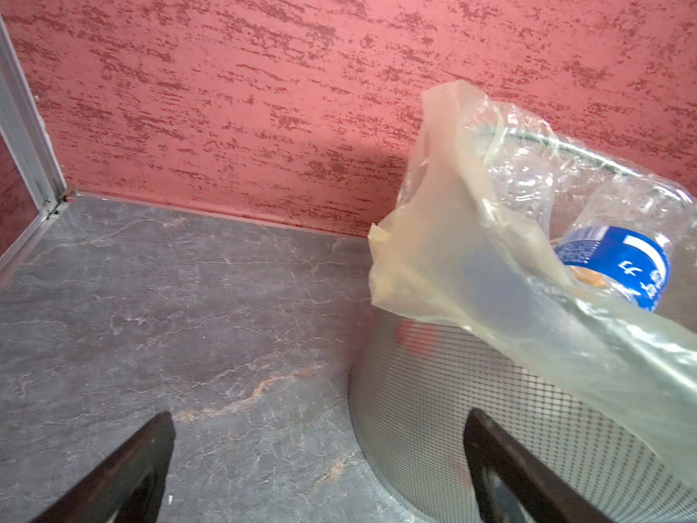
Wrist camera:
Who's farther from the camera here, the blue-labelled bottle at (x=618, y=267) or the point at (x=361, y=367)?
Looks like the point at (x=361, y=367).

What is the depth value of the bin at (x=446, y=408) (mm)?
The bin at (x=446, y=408) sits about 224 mm away.

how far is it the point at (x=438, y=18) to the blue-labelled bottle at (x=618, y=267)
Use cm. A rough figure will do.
Approximately 33 cm.

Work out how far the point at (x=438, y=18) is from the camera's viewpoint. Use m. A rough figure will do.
Depth: 0.37 m.

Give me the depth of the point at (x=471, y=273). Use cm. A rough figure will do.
About 12 cm.

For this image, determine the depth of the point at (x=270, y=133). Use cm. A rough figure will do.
I'd estimate 43 cm.

